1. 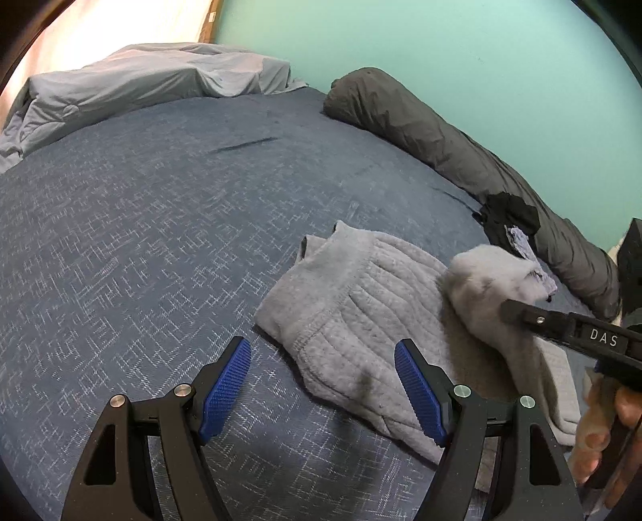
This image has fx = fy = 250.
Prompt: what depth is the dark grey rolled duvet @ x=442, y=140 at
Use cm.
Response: about 69.0 centimeters

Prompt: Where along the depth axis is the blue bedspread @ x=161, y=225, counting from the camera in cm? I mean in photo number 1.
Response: about 20.0 centimeters

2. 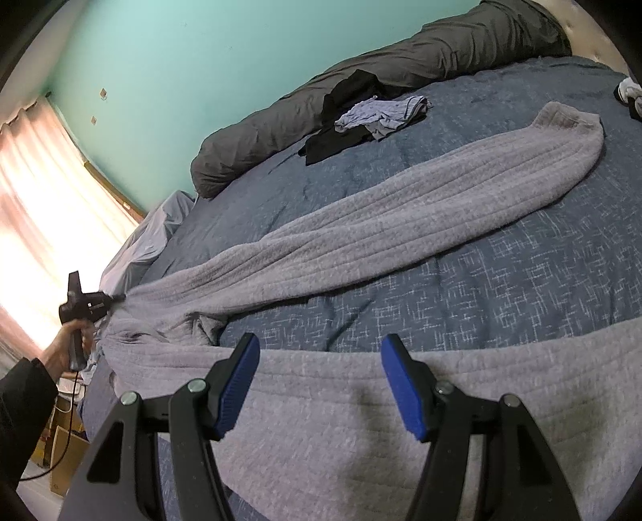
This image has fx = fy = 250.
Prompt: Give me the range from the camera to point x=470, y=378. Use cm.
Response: about 12.1 centimeters

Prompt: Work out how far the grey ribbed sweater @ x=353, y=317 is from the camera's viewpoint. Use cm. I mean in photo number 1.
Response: about 17.6 centimeters

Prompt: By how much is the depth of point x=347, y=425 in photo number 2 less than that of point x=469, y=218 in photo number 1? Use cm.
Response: 43.1 centimeters

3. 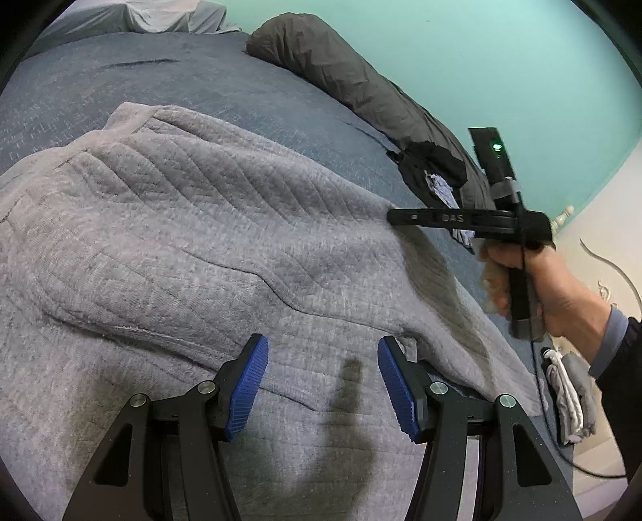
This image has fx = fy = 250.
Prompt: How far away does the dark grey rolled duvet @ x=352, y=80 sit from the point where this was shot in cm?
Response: about 61.1 centimeters

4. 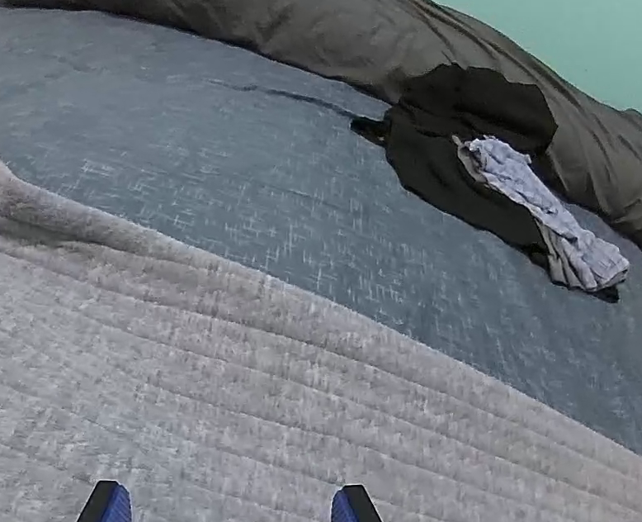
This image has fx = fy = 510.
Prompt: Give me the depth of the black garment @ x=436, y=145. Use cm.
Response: about 60.2 centimeters

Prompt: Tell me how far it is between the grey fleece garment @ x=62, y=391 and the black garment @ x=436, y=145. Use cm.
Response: about 53.8 centimeters

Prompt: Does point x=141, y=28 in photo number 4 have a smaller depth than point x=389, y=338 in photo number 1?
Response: no

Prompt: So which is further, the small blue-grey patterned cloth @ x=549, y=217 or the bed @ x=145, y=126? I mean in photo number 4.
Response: the small blue-grey patterned cloth

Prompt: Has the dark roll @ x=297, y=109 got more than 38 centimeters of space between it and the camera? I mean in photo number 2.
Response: yes

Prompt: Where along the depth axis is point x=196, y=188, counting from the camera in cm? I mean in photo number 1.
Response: about 25.6 centimeters

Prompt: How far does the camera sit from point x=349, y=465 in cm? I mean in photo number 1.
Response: about 13.3 centimeters

